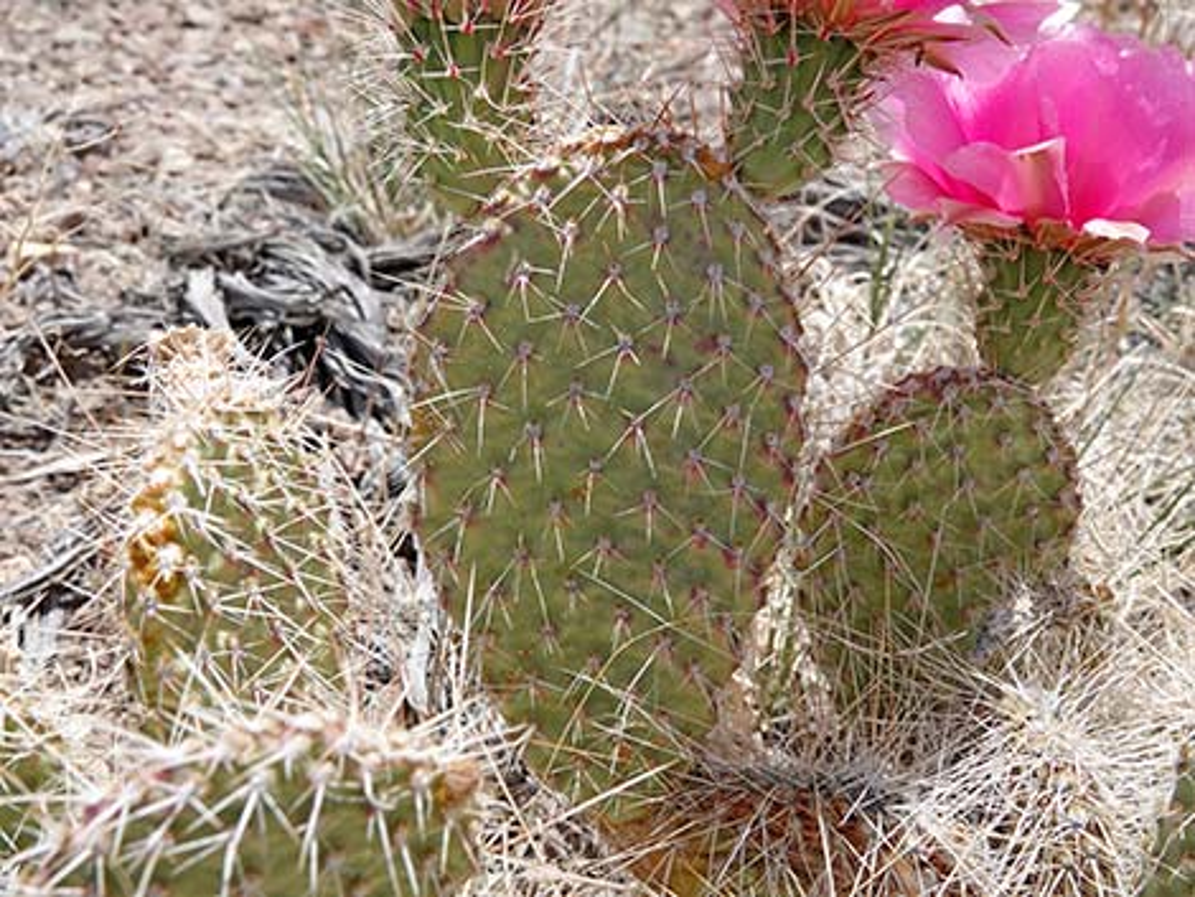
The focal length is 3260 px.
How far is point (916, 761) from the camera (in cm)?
64.7
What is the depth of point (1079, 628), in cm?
67.9
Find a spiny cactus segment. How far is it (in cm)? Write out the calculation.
Location: (611, 445)
Edges: (586, 796), (636, 130)
Span in pixels = sqrt((636 - 586)**2 + (796 - 130)**2) = 668 px
Physical span ~ 12.0 cm
Depth = focal length * physical span / span in pixels = 3260 * 12.0 / 668 = 58.6 cm
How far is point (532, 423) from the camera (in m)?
0.58
